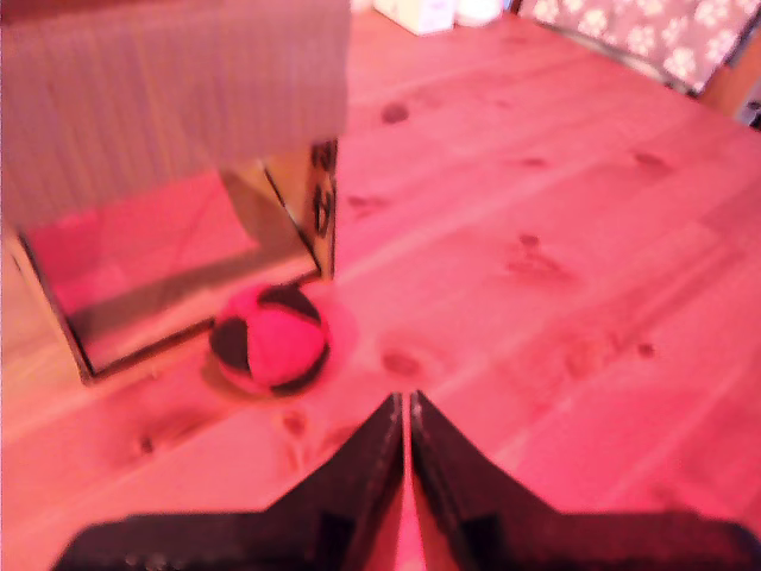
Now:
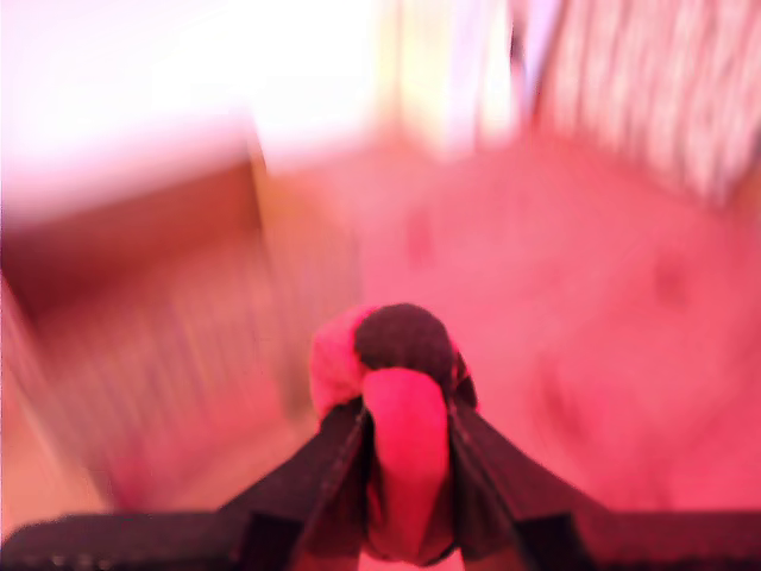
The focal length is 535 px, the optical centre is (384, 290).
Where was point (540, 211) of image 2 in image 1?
[520, 81]
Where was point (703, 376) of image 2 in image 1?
[679, 232]
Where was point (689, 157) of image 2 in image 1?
[670, 43]
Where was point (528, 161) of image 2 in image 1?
[508, 36]
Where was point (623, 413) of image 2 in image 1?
[600, 259]
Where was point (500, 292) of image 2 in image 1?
[477, 149]
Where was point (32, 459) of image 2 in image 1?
out of view
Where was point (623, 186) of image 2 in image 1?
[604, 66]
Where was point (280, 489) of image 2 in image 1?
on the gripper
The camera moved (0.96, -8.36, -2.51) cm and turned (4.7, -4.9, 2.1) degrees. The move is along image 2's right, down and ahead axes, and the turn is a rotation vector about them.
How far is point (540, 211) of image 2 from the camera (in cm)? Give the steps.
Same point in image 1: (520, 81)
Lens distortion: small
Corrected for the turn = (520, 81) rotated by (-4.7, 4.9, -2.1) degrees = (558, 120)
Shift in y = 120 - 211 = -91 px
Pixels from centre = 120 - 290 = -170 px
Depth = (focal length * move down - pixels from centre * move ahead) / shift = (535 * (-8.36) - (-170) * (-2.51)) / (-91) = (-4472.6 - 426.7) / (-91) = -4899.3 / (-91) = 53.8 cm
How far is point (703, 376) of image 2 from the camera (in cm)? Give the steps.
Same point in image 1: (679, 232)
Lens distortion: small
Corrected for the turn = (679, 232) rotated by (-4.7, 4.9, -2.1) degrees = (738, 262)
Shift in y = 262 - 376 = -114 px
Pixels from centre = 262 - 290 = -28 px
Depth = (focal length * move down - pixels from centre * move ahead) / shift = (535 * (-8.36) - (-28) * (-2.51)) / (-114) = (-4472.6 - 70.28) / (-114) = -4542.88 / (-114) = 39.8 cm
